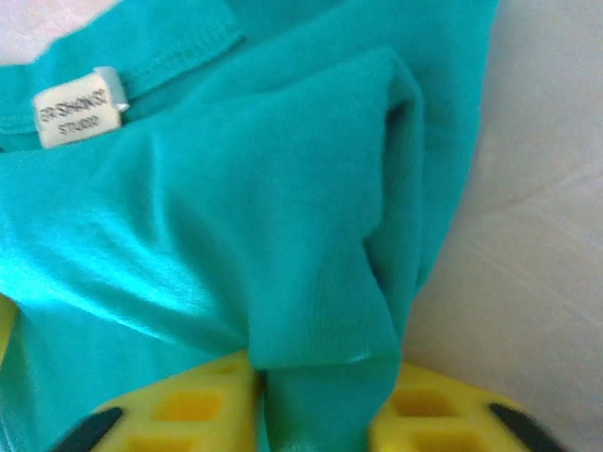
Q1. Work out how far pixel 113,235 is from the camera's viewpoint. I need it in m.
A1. The camera is 0.096 m from pixel 113,235.

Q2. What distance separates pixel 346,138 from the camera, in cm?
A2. Pixel 346,138 sits about 6.3 cm away.

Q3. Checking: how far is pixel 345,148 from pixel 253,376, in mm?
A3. Roughly 49 mm in a straight line.

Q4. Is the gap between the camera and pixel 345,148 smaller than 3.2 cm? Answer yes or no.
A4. no

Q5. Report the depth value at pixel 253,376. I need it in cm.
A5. Roughly 7.6 cm.

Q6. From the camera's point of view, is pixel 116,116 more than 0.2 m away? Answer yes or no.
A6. no

